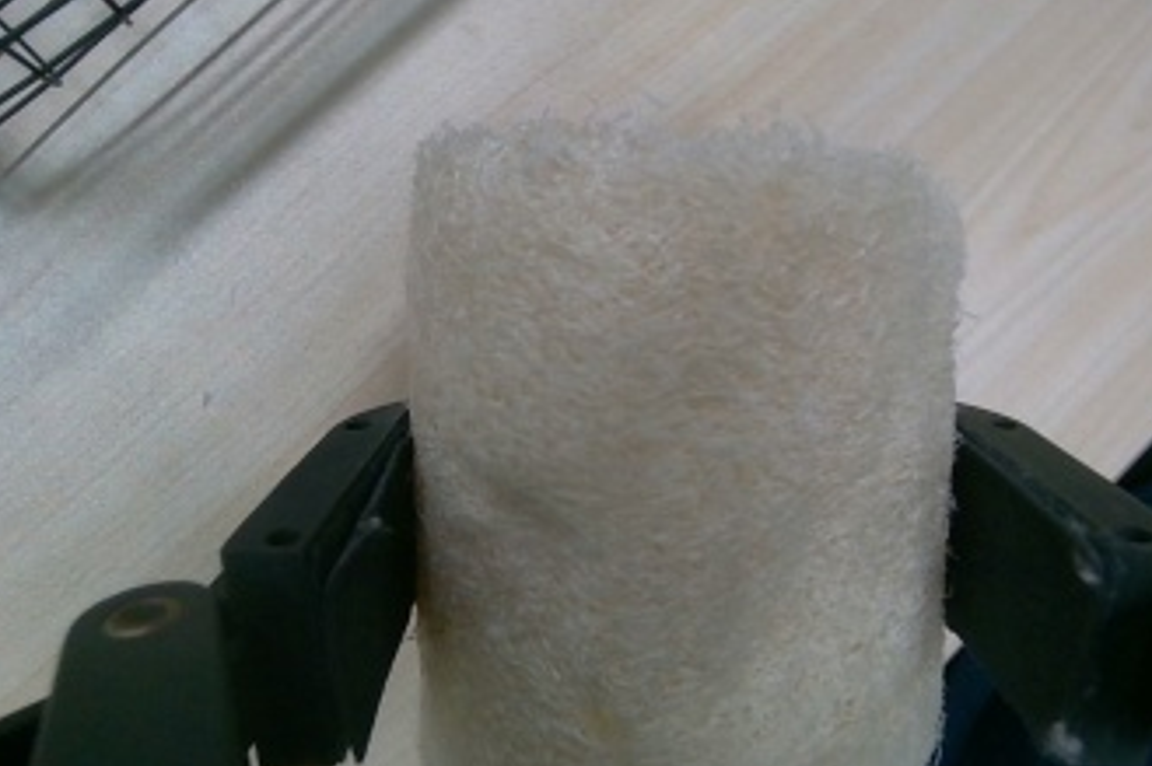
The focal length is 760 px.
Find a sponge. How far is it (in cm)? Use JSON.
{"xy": [681, 473], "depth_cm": 7.0}
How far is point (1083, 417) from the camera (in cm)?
19.0
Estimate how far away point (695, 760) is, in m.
0.074
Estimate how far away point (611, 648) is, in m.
0.073
